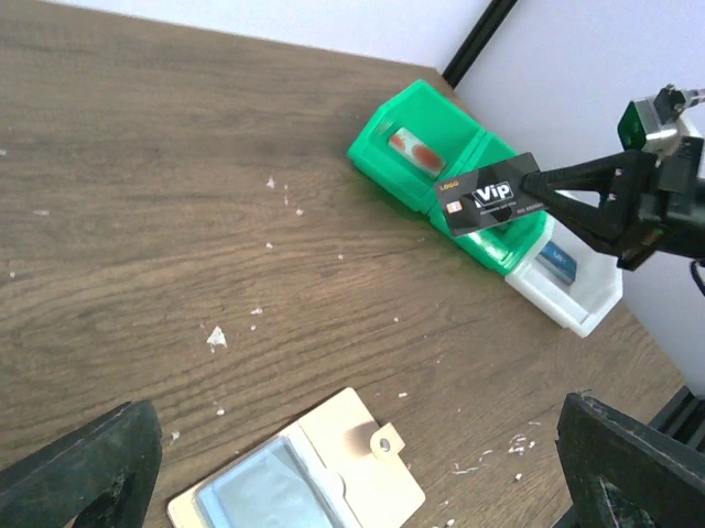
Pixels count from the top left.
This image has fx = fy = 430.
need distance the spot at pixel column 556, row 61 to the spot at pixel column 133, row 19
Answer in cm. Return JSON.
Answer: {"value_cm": 66.4}
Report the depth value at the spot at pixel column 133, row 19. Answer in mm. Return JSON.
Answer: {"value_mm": 525}
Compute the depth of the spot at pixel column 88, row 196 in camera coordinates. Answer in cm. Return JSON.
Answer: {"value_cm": 35.8}
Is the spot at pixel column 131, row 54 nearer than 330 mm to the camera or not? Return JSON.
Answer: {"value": false}
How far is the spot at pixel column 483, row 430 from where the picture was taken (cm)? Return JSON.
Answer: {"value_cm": 40.1}
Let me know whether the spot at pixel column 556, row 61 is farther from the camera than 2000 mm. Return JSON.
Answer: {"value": false}
